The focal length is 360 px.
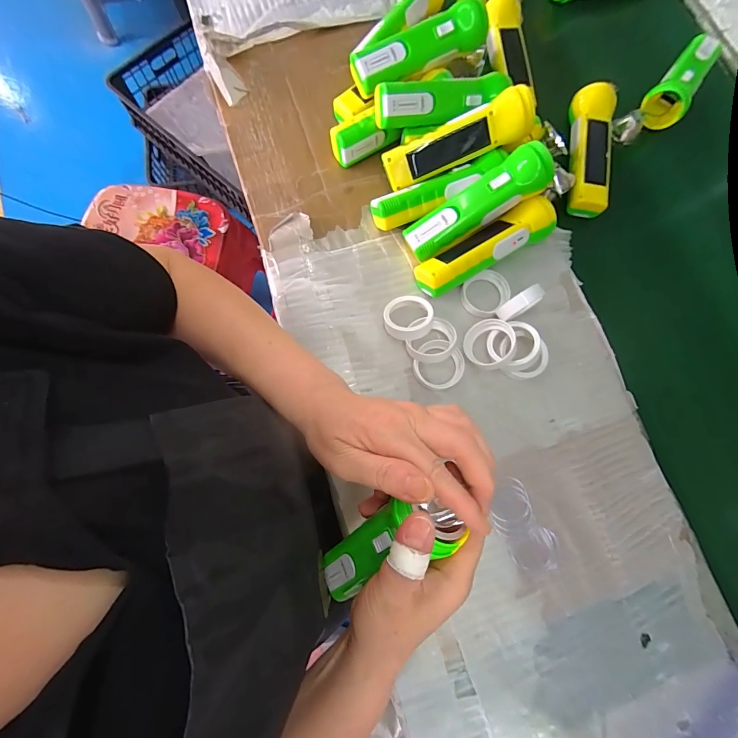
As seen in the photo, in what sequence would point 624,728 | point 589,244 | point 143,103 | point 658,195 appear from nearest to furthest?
point 624,728 < point 658,195 < point 589,244 < point 143,103

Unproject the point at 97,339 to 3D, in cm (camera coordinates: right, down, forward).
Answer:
(-14.0, -1.5, 18.6)

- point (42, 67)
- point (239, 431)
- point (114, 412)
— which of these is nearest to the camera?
point (114, 412)

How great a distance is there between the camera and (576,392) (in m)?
0.382

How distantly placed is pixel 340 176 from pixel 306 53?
185mm

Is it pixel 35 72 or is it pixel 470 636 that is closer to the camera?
pixel 470 636

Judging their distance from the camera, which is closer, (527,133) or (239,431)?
(239,431)

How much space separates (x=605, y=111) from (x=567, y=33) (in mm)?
210

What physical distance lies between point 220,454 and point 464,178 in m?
0.365

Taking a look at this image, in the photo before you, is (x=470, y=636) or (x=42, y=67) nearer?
(x=470, y=636)

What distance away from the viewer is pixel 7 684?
12.8cm

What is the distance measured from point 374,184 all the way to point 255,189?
142mm

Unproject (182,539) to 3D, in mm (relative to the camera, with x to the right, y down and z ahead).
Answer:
(-92, 84, 177)

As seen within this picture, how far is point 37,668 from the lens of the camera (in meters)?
0.136

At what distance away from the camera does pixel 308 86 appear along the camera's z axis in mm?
460

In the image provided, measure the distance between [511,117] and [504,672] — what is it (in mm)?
534

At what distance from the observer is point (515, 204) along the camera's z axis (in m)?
0.380

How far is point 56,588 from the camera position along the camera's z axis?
5.74 inches

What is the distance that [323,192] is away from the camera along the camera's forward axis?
433mm

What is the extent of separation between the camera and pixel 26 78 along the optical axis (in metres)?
1.164

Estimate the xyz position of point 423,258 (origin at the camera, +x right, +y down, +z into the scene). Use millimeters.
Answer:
(60, -121, 394)

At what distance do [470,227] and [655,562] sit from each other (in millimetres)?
377

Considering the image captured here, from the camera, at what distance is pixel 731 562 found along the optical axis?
403mm
